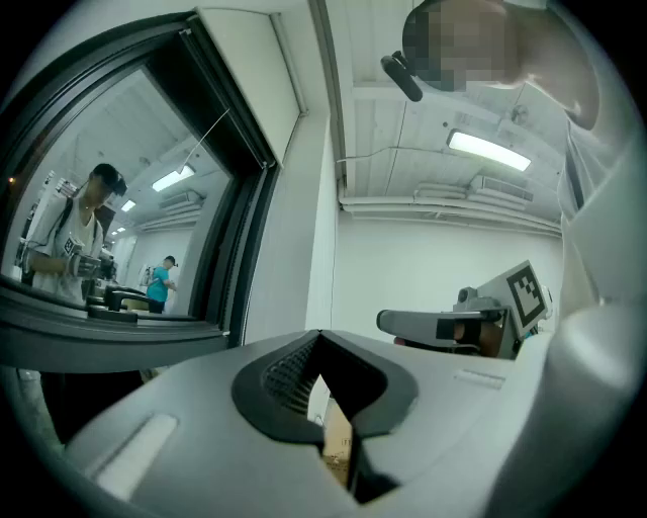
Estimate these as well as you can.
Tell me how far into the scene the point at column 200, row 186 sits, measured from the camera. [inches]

83.1 in

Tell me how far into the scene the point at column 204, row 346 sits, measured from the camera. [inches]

14.5 in

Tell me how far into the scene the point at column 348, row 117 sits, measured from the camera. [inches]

40.9 in

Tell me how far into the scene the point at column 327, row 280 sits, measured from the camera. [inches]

36.1 in

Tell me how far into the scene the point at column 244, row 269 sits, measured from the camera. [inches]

21.5 in

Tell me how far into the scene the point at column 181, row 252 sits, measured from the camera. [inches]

94.7 in

